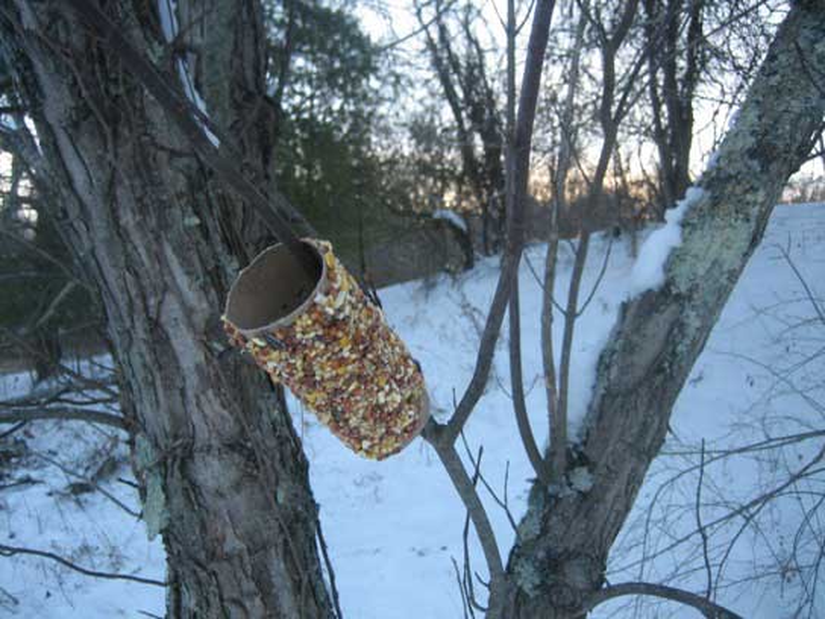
### The birdseed covered tube at (329,349) closer than 800 mm to the lens?
Yes.

### Is the spot at pixel (630,451) less than 1300 mm out from the lens?
Yes.

### Tell me the distance from the viewpoint to the spot at pixel (392,363). Report lengths in millimeters.
Depth: 414 mm.

### The spot at pixel (275,308): less than 190 mm from camera?
No.

### What's the camera depth reading for the spot at pixel (636,302) in millimeters?
It's roughly 539 mm from the lens.

### how far away is the spot at pixel (275,308) from the birdseed covered tube at (329,349)
Report lengths in millimeters.
It's about 47 mm.

### The spot at pixel (630,451) from the spot at pixel (636,302), distance in millimeters?
It comes to 102 mm.

